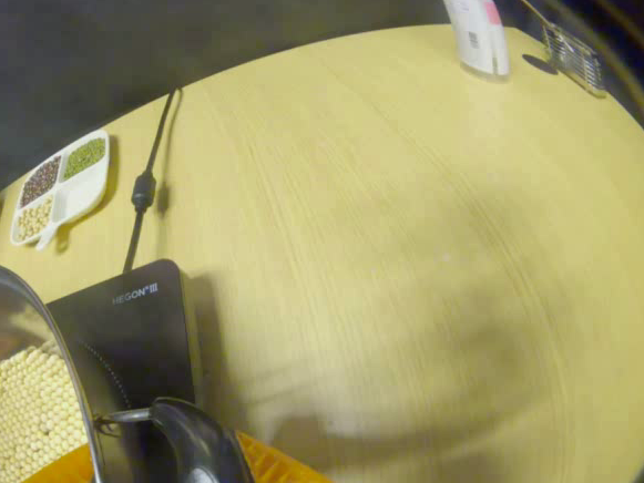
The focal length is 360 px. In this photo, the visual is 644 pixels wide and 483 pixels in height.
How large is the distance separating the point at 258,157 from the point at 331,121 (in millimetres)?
73

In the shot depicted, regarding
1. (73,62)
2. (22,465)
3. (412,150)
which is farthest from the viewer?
(73,62)

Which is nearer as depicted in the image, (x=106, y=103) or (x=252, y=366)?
(x=252, y=366)

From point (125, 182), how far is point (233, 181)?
12.0 cm

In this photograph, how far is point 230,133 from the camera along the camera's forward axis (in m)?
0.305

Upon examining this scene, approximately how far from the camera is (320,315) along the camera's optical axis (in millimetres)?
191

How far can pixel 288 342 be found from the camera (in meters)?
0.184

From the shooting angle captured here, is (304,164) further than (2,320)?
Yes

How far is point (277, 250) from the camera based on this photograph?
222 mm

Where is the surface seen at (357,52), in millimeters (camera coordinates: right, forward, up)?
(67, 357, 240)

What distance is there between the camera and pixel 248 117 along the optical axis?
314 mm

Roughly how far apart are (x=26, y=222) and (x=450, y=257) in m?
0.397

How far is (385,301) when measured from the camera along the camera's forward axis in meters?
0.189

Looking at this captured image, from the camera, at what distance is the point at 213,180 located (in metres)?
0.273

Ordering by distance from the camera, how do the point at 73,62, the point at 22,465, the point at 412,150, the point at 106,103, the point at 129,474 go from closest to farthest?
the point at 129,474, the point at 22,465, the point at 412,150, the point at 73,62, the point at 106,103

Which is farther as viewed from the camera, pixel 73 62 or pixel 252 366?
pixel 73 62

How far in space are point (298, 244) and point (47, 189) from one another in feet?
0.958

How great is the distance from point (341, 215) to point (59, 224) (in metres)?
0.256

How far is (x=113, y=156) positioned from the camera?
0.330m

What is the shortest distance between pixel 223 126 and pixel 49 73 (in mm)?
251

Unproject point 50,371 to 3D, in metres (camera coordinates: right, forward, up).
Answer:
(-0.153, 0.148, -0.086)

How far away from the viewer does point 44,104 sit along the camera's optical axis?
1.093 ft

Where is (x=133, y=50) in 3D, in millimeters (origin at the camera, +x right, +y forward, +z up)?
(-187, 332, 275)
